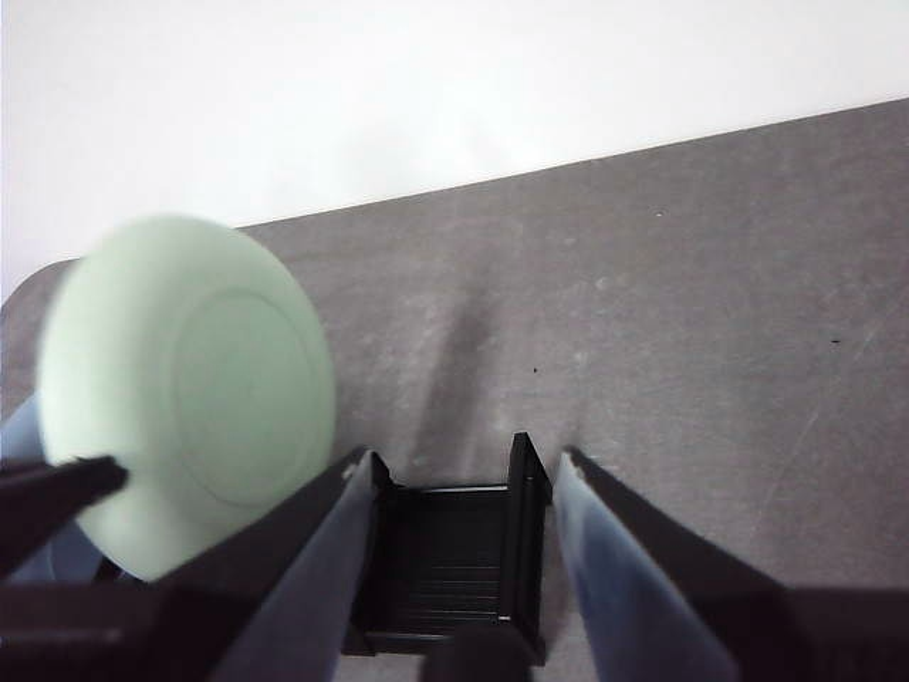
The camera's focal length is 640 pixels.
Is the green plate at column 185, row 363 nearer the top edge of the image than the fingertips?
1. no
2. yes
2
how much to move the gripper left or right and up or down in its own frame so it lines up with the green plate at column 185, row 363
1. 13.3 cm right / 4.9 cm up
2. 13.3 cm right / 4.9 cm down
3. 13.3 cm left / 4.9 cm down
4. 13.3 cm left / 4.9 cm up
3
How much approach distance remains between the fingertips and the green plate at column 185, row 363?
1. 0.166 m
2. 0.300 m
1
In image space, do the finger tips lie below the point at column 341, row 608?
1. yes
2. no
2
